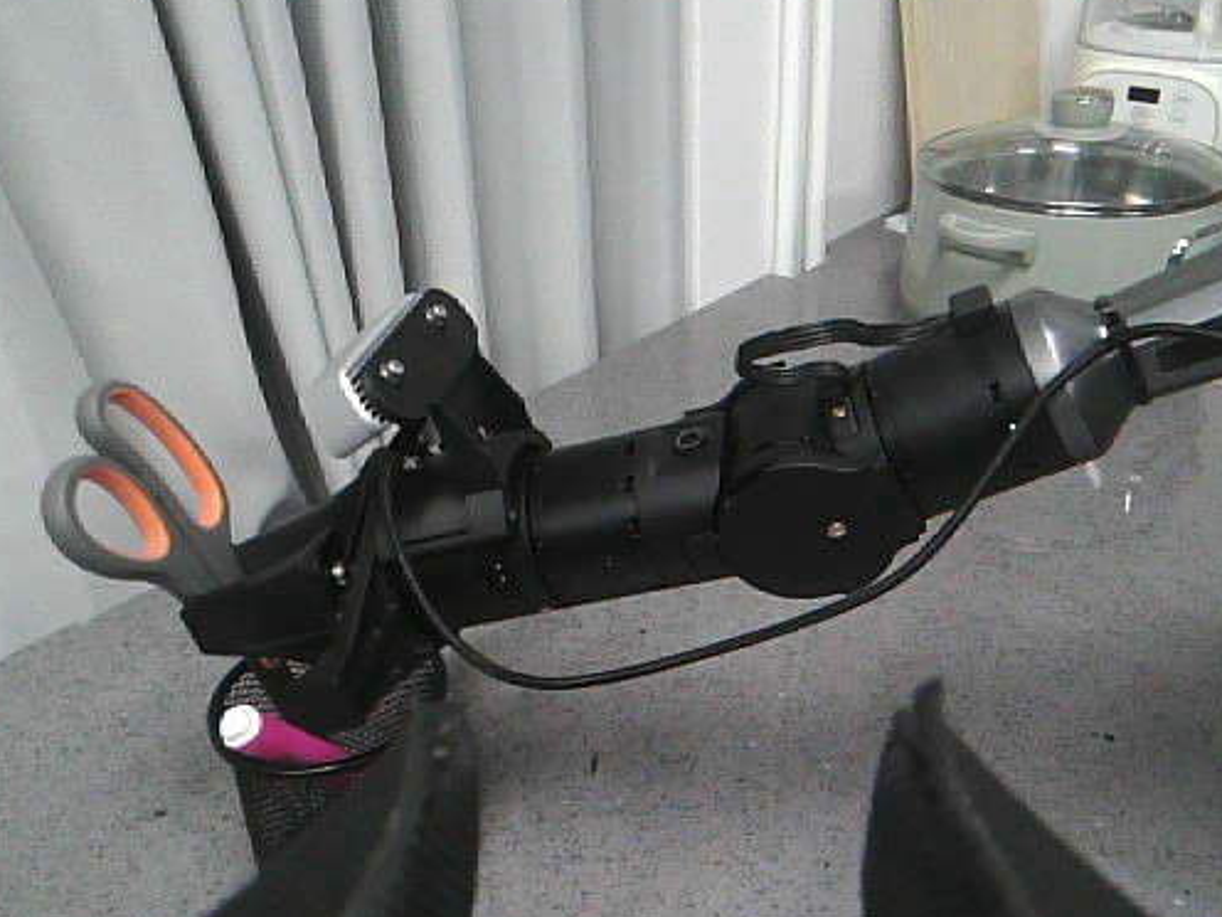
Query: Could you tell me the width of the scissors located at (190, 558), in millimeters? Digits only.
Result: 59
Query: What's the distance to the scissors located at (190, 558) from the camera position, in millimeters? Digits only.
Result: 428
